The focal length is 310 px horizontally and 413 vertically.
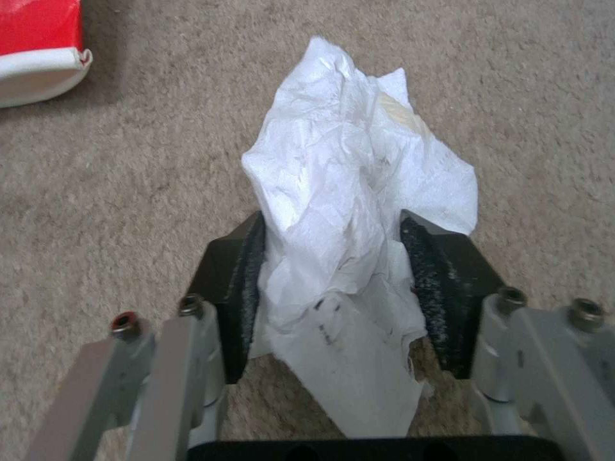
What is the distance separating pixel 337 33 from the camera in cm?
20.3

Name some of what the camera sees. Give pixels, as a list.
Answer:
- crumpled white tissue [346, 205]

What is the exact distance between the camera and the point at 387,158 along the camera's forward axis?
14.0 cm

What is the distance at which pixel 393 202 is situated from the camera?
0.13 metres

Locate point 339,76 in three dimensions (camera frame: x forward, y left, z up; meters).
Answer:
(0.144, -0.014, 0.053)

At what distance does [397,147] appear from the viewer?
14.0cm

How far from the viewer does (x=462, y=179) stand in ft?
0.46

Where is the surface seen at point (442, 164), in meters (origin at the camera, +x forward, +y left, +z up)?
(0.141, -0.061, 0.022)

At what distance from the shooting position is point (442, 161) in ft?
0.46

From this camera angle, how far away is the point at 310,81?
14.9 centimetres

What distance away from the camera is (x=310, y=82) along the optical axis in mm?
148
